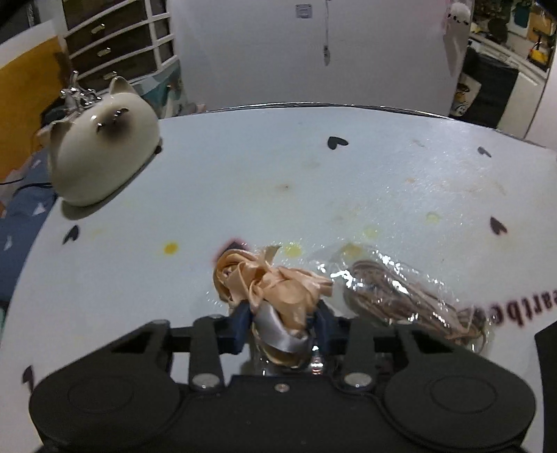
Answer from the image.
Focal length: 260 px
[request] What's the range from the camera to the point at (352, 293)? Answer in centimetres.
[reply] Somewhere near 19.1 centimetres.
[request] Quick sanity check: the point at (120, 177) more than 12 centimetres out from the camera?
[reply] Yes
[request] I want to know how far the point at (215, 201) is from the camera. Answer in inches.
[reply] 10.0 inches from the camera.
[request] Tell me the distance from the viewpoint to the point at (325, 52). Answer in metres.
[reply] Its depth is about 0.750 metres.
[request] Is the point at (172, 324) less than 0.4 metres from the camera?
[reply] Yes
